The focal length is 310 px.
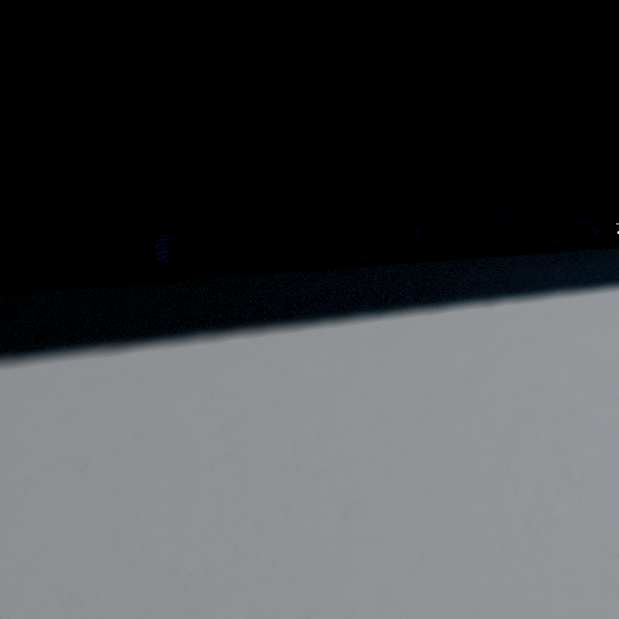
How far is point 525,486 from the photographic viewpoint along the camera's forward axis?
218cm

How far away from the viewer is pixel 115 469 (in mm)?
1830

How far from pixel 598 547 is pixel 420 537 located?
49.8 inches

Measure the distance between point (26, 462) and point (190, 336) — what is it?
1.13m

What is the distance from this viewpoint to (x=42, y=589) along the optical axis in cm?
153

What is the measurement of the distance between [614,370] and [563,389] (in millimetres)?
679

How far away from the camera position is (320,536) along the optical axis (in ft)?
6.03

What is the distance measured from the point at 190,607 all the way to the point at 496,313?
3.15 meters

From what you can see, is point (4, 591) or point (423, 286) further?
point (423, 286)

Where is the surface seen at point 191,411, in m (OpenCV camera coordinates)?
(-0.78, 0.68, 2.06)

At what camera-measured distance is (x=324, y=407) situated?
87.7 inches

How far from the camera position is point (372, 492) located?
2.00 m

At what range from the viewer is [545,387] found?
264 centimetres

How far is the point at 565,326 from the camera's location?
304cm

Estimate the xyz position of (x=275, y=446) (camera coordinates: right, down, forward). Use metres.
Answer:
(-0.23, 0.91, 2.05)

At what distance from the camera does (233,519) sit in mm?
1805

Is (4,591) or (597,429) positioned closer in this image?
(4,591)

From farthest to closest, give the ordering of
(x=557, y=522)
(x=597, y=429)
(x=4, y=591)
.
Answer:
(x=597, y=429)
(x=557, y=522)
(x=4, y=591)

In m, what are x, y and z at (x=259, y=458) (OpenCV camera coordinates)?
(-0.32, 0.96, 1.99)

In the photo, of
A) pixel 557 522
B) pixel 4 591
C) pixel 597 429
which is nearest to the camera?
pixel 4 591

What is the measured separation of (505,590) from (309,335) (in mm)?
1995

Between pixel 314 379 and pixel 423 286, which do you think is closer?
pixel 314 379

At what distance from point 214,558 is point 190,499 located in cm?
33
